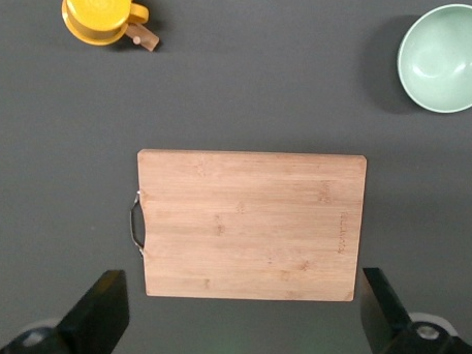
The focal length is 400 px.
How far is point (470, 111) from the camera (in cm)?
57.7
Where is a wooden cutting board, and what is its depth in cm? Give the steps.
Location: (245, 226)
Edges: (145, 222), (360, 228)
Size in the image = sqrt((360 - 145)^2 + (228 - 222)^2) = 215 px
True size ≈ 32.7 cm
Depth = focal length * true size / size in the image = 400 * 32.7 / 215 = 60.8 cm
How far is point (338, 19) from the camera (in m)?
0.55
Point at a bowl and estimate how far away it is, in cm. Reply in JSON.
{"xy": [451, 51], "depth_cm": 54.5}
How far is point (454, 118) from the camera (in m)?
0.58
